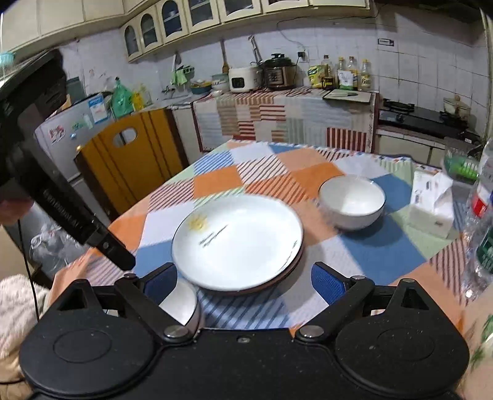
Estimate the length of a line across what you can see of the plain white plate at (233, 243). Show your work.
Real size: about 19.5 cm
Edges: (171, 250), (302, 236)
Apparent size = sqrt((302 - 171)^2 + (250 - 236)^2) = 132 px
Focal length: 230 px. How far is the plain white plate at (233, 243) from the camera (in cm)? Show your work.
Depth = focal length * real size / apparent size = 230 * 19.5 / 132 = 34.0 cm
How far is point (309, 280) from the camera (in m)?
0.31
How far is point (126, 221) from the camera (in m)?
0.52
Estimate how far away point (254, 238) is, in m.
0.37
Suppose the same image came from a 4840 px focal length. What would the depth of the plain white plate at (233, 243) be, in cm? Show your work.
Depth = focal length * real size / apparent size = 4840 * 19.5 / 132 = 715.0 cm
